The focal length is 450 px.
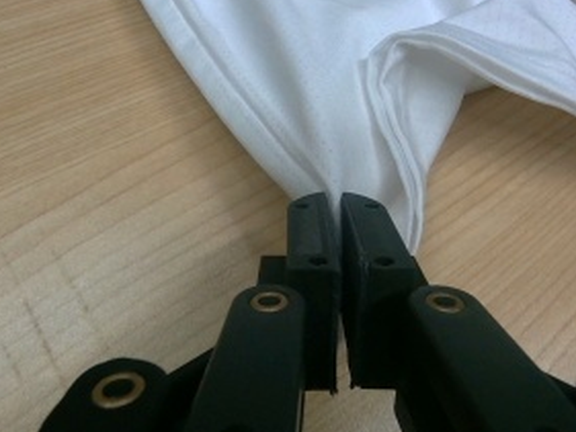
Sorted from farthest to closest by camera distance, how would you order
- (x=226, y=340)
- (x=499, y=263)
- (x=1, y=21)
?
(x=1, y=21) → (x=499, y=263) → (x=226, y=340)

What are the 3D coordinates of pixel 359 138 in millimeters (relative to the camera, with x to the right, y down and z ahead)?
(21, -23, 132)

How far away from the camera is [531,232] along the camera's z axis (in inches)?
5.68

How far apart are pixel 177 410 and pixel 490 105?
15.6 centimetres

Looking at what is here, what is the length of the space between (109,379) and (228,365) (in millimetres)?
17

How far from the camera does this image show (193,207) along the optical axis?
0.444 feet

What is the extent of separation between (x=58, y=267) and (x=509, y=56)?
16.0 centimetres

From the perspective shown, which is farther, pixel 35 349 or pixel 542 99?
pixel 542 99

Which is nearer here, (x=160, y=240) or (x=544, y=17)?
(x=160, y=240)

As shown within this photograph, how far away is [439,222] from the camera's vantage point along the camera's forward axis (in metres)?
0.141

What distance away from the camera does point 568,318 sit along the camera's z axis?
0.132 m

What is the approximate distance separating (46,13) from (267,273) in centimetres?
14.3

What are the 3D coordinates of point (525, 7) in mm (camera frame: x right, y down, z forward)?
(92, -81, 171)

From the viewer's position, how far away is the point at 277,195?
133 mm

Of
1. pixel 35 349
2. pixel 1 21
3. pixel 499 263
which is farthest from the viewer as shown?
pixel 1 21

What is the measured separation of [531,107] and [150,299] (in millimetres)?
154

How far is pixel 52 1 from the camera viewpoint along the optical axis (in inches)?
6.61

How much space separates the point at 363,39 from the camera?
6.38 inches

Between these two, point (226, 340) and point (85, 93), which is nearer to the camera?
point (226, 340)

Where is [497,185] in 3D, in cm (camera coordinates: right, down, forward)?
(7.1, -1.0, 15.1)

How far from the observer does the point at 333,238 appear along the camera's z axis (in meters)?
0.092

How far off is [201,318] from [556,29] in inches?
6.73

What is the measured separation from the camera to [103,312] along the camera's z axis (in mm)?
119
